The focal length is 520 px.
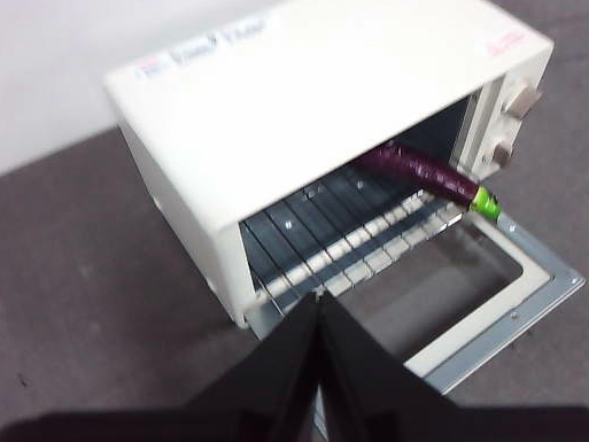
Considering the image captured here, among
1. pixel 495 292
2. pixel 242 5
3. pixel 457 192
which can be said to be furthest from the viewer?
pixel 242 5

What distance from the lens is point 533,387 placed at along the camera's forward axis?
1.610 ft

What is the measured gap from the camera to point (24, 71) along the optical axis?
614 mm

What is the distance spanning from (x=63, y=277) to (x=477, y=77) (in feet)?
1.563

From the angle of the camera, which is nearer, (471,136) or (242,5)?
(471,136)

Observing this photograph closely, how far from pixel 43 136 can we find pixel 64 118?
1.40 inches

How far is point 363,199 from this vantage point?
0.571 metres

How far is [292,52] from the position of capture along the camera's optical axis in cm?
47.4

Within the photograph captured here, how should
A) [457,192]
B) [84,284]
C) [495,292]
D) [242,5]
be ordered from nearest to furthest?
[457,192] < [495,292] < [84,284] < [242,5]

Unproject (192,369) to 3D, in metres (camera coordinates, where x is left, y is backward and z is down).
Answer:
(0.100, -0.522, 0.145)

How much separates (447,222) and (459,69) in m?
0.173

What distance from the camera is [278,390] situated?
3.33 inches

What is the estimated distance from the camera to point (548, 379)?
494 millimetres

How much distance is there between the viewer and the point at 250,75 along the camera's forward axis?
1.505 ft

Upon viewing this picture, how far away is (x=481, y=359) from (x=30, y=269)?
19.15 inches

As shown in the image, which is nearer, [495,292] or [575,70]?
[495,292]

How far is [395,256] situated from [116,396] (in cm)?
30.4

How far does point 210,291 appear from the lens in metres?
0.571

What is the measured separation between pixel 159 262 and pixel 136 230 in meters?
0.057

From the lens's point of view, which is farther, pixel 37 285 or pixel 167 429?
pixel 37 285

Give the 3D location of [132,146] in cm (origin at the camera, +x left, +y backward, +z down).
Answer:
(15.6, -51.0, -7.2)

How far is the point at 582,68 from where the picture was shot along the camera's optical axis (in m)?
0.742

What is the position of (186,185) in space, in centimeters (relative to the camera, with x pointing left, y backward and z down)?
(8.0, -39.1, -2.7)
